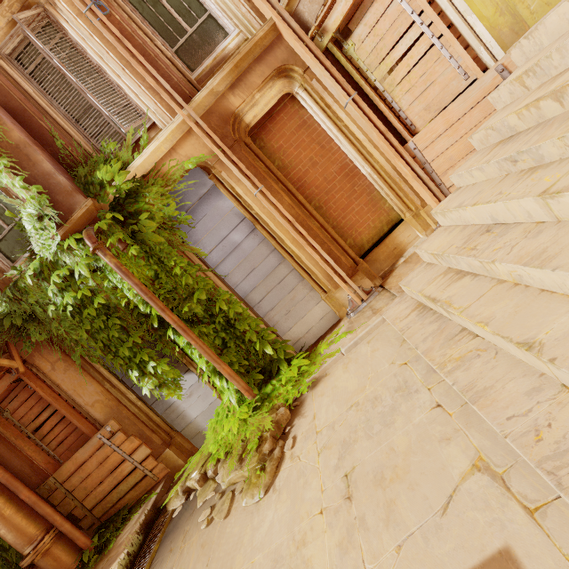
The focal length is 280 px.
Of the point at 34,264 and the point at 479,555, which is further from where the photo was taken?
the point at 34,264

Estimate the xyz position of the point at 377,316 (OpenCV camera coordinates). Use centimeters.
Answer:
(145, 49, 445)

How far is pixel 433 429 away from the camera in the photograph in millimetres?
2297

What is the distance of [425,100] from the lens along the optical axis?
471cm

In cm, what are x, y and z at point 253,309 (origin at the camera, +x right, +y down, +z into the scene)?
(-61, 51, 570)

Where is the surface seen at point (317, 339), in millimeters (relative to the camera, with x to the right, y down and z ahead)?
(679, 1113, 5793)

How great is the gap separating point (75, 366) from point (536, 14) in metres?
9.01

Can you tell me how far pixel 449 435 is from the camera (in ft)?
7.09

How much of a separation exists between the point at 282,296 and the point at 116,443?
4416 millimetres

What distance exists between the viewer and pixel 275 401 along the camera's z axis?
15.2 ft

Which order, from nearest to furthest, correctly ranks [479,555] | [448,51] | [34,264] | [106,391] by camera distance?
[479,555]
[448,51]
[34,264]
[106,391]

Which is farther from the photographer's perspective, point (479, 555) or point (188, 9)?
point (188, 9)

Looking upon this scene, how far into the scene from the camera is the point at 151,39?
5.02 meters

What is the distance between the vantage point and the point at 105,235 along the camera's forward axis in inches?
197

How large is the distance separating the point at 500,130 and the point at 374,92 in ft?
8.16

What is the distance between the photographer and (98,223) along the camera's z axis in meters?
5.00

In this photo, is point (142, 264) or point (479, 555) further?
point (142, 264)

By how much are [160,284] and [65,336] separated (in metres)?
2.01

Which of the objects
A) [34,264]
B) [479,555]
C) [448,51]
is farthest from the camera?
[34,264]

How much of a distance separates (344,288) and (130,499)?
611cm

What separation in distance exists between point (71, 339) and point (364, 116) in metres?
6.54

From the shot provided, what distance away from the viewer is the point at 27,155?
188 inches

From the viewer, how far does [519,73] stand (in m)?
3.12
